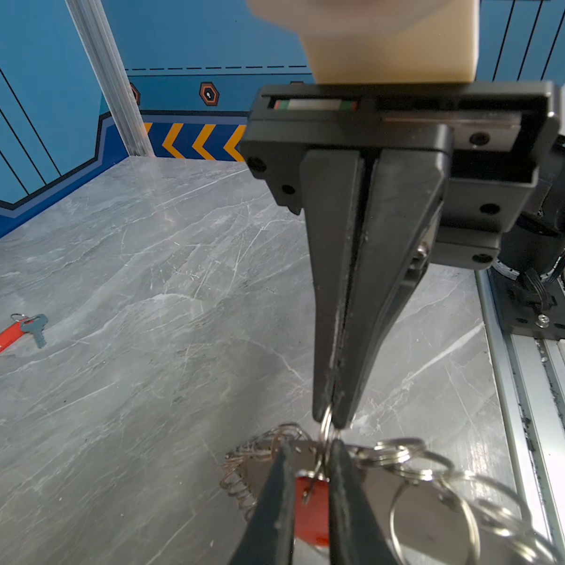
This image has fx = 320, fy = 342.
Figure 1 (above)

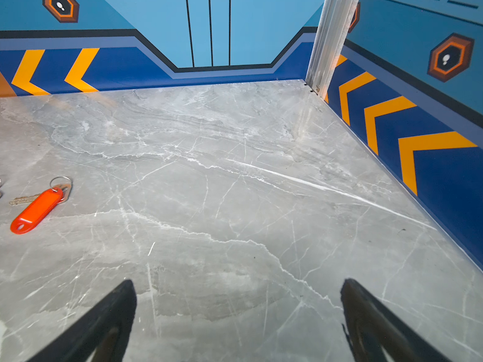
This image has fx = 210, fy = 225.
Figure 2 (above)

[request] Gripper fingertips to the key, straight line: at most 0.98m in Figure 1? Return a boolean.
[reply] True
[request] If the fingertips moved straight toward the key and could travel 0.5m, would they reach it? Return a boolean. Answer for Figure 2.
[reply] True
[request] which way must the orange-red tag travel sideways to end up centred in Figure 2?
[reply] right
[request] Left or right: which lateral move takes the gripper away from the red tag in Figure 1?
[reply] right
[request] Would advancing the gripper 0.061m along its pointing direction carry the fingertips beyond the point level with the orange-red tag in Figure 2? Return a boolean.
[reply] False
